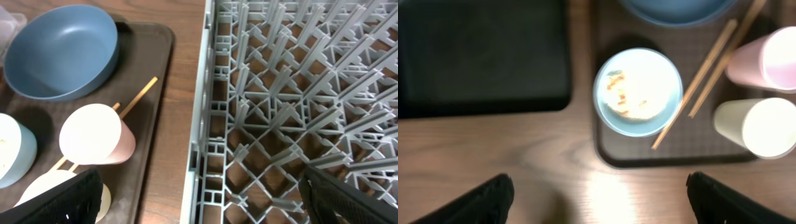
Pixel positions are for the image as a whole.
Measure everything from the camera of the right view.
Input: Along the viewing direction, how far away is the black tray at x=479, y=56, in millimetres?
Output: approximately 305 millimetres
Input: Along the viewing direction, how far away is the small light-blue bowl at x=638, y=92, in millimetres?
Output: approximately 310 millimetres
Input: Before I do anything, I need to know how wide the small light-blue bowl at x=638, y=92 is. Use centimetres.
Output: approximately 12.4 centimetres
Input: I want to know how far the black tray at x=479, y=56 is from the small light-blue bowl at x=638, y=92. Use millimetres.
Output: approximately 249 millimetres
